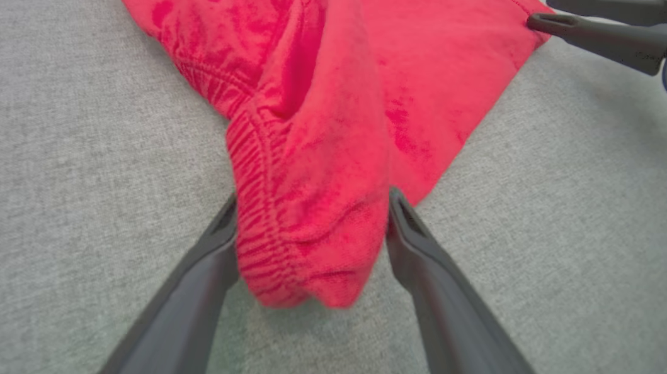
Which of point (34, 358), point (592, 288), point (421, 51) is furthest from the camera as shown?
point (421, 51)

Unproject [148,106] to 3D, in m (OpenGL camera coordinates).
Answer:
(-0.080, 0.035, -0.126)

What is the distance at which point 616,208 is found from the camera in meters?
0.166

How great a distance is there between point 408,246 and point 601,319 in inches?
4.51

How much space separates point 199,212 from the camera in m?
0.108

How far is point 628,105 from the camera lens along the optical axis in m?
0.222

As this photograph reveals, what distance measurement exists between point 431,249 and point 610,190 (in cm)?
15.5

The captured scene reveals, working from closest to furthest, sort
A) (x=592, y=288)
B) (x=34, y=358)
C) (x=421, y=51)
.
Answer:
(x=34, y=358), (x=592, y=288), (x=421, y=51)

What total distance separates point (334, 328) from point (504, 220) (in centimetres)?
9.0

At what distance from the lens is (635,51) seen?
0.178 m

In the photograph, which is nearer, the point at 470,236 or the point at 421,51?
the point at 470,236

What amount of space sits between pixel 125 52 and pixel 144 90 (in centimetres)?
3.2

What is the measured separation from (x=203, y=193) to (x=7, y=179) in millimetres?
69

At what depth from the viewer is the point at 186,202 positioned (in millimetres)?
108

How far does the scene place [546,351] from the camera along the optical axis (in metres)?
0.120

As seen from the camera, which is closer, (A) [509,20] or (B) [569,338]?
(B) [569,338]

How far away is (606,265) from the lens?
147 millimetres

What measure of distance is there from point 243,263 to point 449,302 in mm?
49

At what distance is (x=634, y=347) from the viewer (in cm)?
13.3

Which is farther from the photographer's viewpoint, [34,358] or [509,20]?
[509,20]

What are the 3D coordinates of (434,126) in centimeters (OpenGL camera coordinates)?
(4.8, 2.9, -14.9)

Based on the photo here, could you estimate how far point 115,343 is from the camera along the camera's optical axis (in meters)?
0.084

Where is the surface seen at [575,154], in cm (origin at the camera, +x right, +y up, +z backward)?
(13.3, 1.8, -17.6)
